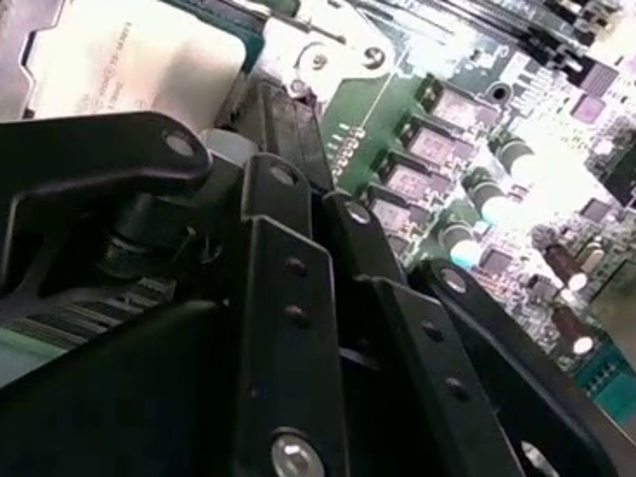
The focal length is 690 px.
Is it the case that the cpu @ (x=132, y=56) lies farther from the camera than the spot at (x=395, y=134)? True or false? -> false
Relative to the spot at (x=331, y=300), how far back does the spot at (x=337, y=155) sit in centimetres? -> Around 8 centimetres deeper.
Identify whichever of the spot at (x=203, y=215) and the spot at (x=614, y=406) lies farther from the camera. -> The spot at (x=614, y=406) is deeper.
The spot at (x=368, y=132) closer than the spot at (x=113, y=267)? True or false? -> false
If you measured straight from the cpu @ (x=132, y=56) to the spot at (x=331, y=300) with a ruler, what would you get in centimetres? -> Straight line: 8 centimetres.
